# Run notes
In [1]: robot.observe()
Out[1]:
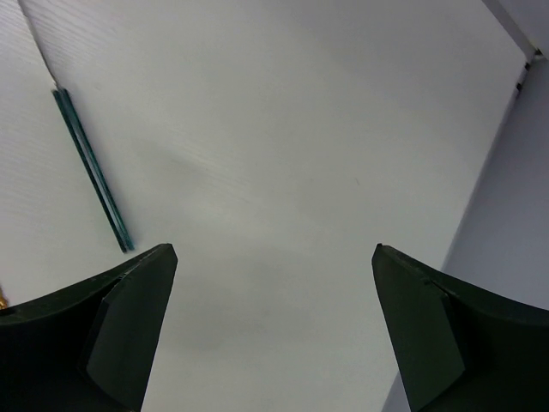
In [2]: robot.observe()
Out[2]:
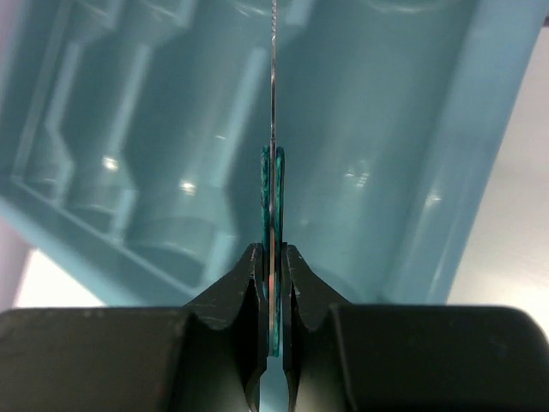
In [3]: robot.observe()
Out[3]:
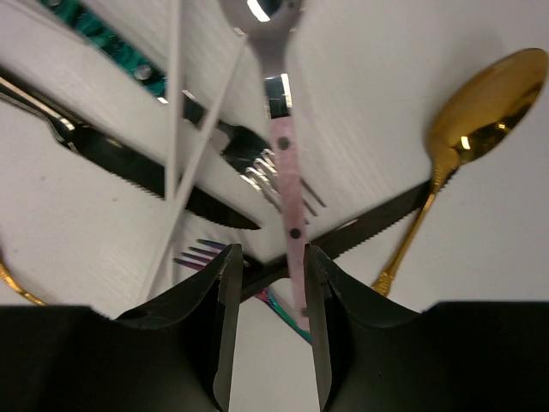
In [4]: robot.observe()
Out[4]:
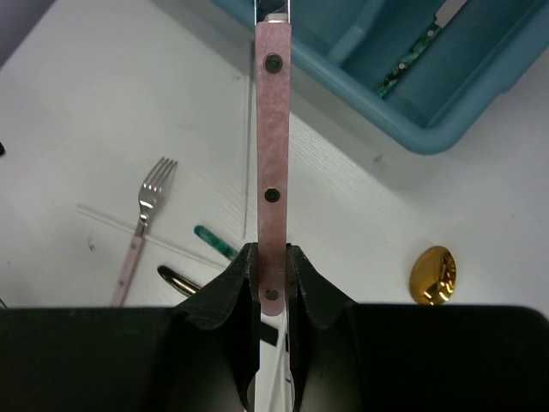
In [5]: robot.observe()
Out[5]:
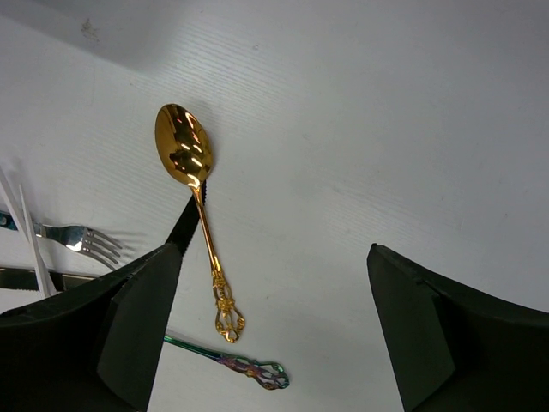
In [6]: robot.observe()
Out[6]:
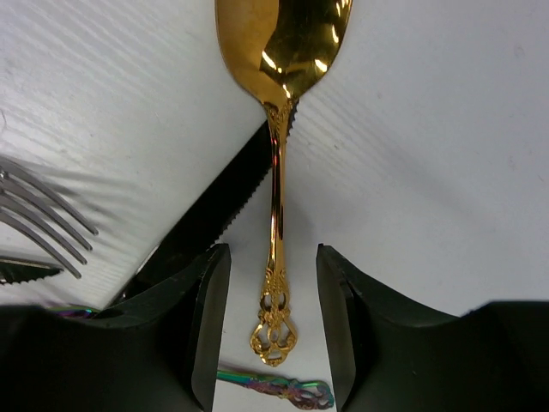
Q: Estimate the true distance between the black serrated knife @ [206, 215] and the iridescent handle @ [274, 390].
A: 0.126 m
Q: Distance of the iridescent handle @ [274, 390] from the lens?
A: 0.201 m
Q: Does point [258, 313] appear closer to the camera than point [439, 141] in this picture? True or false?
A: false
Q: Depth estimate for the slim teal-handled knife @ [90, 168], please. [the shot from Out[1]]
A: 0.224 m
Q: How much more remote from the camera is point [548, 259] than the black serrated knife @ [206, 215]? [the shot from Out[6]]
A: 0.053 m
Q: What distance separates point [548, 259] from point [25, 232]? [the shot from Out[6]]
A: 0.266 m
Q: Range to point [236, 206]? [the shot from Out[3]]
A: 0.197 m
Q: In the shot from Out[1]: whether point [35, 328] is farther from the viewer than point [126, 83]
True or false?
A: false
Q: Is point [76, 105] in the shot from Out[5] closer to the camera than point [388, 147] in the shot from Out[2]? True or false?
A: false
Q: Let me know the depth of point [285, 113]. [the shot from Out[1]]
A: 0.284 m
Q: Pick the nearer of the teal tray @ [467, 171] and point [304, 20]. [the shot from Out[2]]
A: the teal tray @ [467, 171]
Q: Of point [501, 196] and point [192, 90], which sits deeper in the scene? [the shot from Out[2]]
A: point [192, 90]
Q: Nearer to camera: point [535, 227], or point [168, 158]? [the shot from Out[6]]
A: point [168, 158]
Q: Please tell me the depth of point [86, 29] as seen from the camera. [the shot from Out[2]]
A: 0.433 m
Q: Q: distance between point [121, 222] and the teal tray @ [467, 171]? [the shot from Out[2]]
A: 0.266 m
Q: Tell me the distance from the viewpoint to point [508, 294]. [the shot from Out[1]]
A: 0.389 m
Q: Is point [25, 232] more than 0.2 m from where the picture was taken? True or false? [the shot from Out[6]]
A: false
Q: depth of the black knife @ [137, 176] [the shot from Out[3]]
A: 0.185 m
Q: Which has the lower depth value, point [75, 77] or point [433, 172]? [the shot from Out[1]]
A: point [75, 77]
